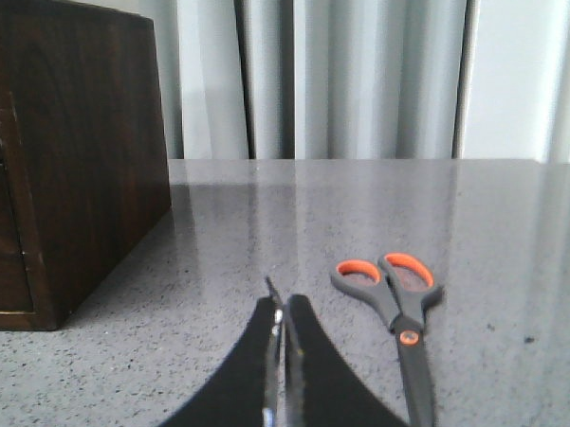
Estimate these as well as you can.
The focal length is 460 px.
depth of the surface at (x=323, y=66):
28.2 in
distance from camera to the surface at (x=266, y=240):
17.8 in
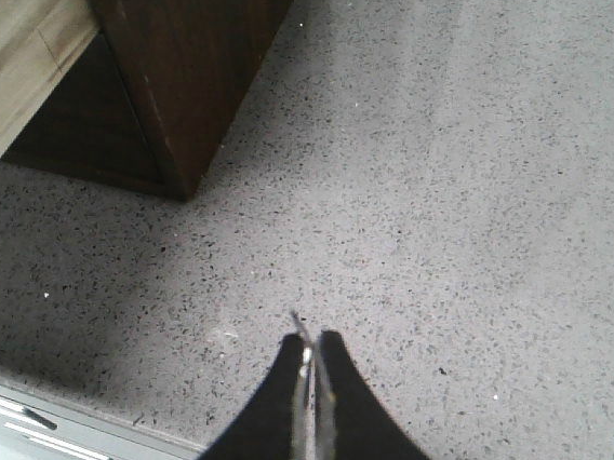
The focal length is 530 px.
depth of the surface at (x=90, y=247):
12.1 in
distance from camera to the surface at (x=414, y=425):
9.7 in
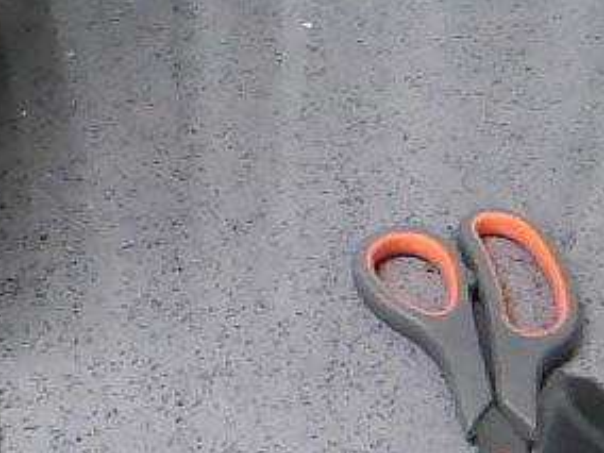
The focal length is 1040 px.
depth of the surface at (x=590, y=145):
17.9 in
distance from camera to the surface at (x=177, y=200):
16.6 in
